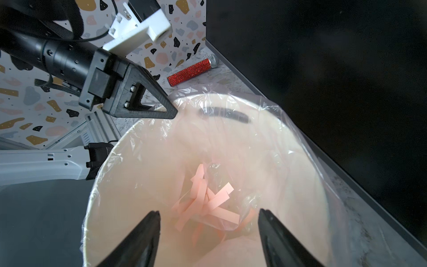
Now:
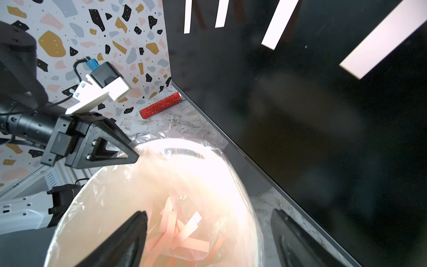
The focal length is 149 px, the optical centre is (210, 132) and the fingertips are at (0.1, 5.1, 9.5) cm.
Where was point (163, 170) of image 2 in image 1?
[198, 133]
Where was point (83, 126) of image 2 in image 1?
[121, 66]
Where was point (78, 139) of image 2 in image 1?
[116, 81]
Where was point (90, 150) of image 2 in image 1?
[128, 97]
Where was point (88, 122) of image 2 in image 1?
[126, 62]
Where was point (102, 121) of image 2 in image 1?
[139, 66]
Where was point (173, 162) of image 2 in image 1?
[212, 124]
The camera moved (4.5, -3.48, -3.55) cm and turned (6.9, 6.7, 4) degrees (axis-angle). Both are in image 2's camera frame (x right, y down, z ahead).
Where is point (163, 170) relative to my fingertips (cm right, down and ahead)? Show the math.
Match in image 1: (198, 133)
Lens distortion: small
Without the rotation = (198, 133) rotated by (-6.9, -6.7, -4) degrees = (181, 153)
Shift in x = 181 − 163 = 18 px
Pixels from centre = 181 − 210 = -29 px
Depth = (focal length × move right − pixels from centre × move ahead) / shift = (149 × 4.5 − (-29) × (-3.55)) / 18 = (670.5 − 102.95) / 18 = 567.55 / 18 = 31.5 cm
Right of the camera ≈ -10.0 cm
Down from the camera ≈ 7.5 cm
Offset = (right, down, depth) − fingertips = (-10.0, 7.5, 31.5) − (0.1, 5.1, 9.5) = (-10.1, 2.4, 22.0) cm
Between the fingers? no
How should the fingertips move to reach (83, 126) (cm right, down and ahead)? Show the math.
Match in image 1: (121, 66)
Lens distortion: small, but non-square pixels can throw off triangulation
Depth by eye ≈ 20.6 cm
Right of the camera = (x − centre x) × depth / focal length = (83 − 210) × 20.6 / 149 = -17.6 cm
Down from the camera = (y − centre y) × depth / focal length = (126 − 132) × 20.6 / 149 = -0.8 cm
Offset = (right, down, depth) − fingertips = (-17.6, -0.8, 20.6) − (0.1, 5.1, 9.5) = (-17.7, -5.9, 11.1) cm
Between the fingers? no
